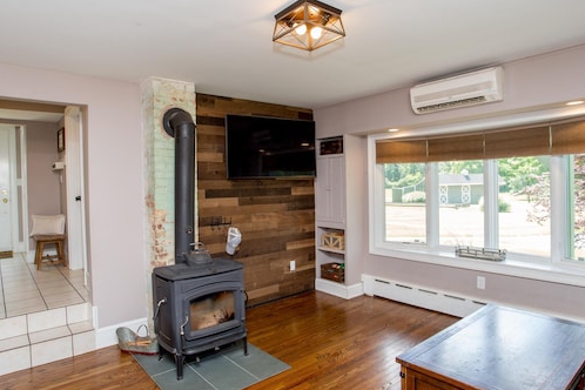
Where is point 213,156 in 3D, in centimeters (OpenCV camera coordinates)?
(-84, -40, 392)

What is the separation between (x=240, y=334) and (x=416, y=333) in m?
1.64

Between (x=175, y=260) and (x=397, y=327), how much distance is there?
7.22 ft

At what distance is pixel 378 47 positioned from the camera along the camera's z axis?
2.68 meters

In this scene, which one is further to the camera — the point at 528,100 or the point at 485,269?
the point at 485,269

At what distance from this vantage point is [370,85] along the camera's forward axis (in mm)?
3706

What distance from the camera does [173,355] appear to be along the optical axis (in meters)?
2.87

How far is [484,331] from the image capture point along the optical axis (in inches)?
92.0

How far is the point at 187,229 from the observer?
3.17 metres

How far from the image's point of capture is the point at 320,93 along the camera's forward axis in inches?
158

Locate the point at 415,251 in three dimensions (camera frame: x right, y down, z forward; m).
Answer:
(1.40, 0.65, 4.25)

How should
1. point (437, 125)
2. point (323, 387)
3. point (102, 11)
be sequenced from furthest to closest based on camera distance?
point (437, 125) → point (323, 387) → point (102, 11)

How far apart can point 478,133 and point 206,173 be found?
277 centimetres

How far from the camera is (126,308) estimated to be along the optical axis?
11.2ft

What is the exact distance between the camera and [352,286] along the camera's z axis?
180 inches

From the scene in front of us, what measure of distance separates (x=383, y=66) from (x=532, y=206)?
1.91 meters

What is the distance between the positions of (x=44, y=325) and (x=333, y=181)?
10.9 ft

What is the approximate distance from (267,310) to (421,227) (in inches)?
79.3

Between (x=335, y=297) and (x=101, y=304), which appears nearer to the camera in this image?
(x=101, y=304)

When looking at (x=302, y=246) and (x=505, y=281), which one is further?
(x=302, y=246)

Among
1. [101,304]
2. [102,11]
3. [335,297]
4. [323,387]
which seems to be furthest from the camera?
[335,297]

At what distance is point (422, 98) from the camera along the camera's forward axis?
348cm

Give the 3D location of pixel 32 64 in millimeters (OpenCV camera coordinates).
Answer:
(-2005, -1008, 2831)
